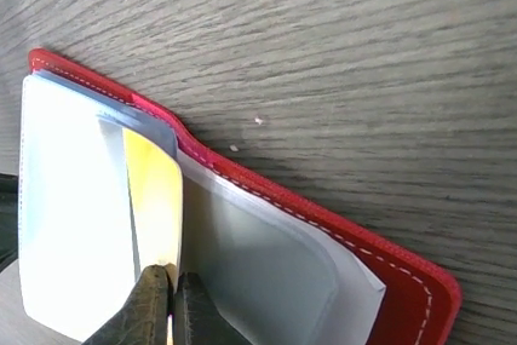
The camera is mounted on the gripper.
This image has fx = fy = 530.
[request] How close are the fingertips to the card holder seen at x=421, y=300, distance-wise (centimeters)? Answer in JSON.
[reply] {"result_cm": 7.0}
